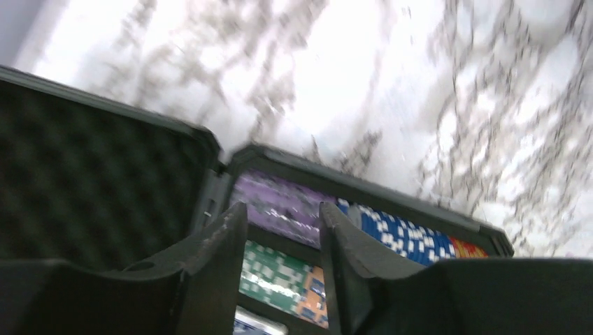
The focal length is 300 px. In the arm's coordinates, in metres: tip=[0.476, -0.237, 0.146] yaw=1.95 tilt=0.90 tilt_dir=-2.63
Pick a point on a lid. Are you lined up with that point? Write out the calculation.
Lid: pixel (105, 164)
Spot straight below the gripper: (301, 199)
Error right in the image ≈ -0.133 m
Error up in the image ≈ 0.025 m
Image right, in the arm's axes = (cos(yaw), sin(yaw)) = (cos(1.95), sin(1.95)) = (-0.370, 0.929)
Image up, in the arm's axes = (-sin(yaw), cos(yaw)) = (-0.929, -0.370)
Move = error right × image right + error up × image up = -0.133 × (-0.370, 0.929) + 0.025 × (-0.929, -0.370) = (0.026, -0.133) m
Target = tip + move = (0.476, -0.237) + (0.026, -0.133) = (0.502, -0.370) m
Length of the move = √(0.026² + (-0.133)²) = 0.136 m
Lined up (within 0.02 m)? 0.136 ≥ 0.02, so no
